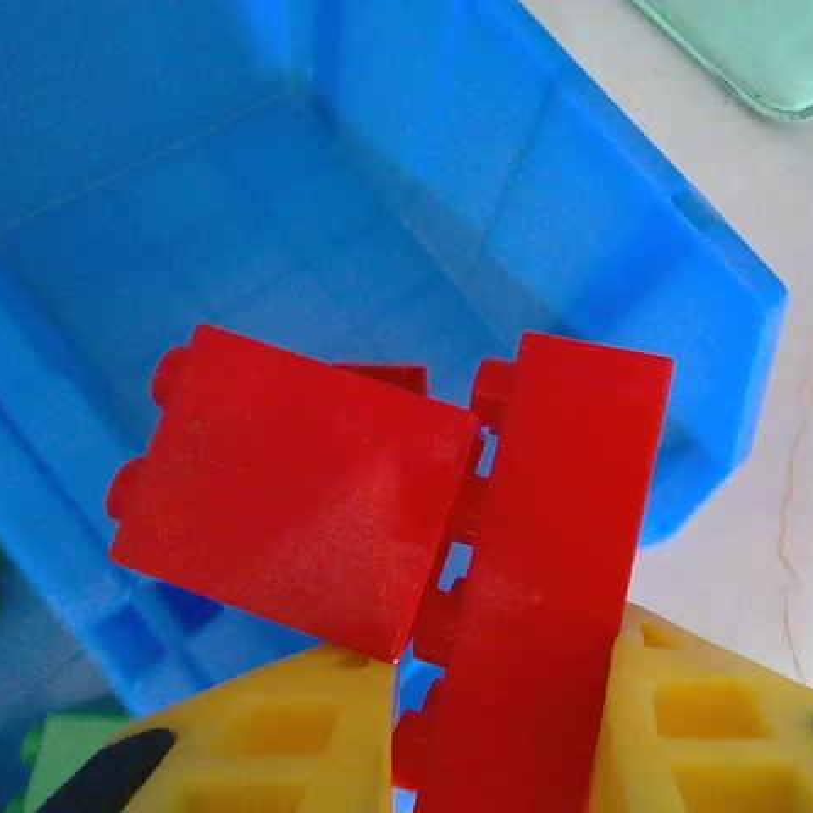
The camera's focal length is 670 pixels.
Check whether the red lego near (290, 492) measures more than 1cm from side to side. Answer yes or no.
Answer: Yes
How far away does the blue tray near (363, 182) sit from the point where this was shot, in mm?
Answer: 267mm
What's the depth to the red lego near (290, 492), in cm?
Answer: 7.7cm
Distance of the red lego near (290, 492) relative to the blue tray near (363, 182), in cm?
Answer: 21.6cm
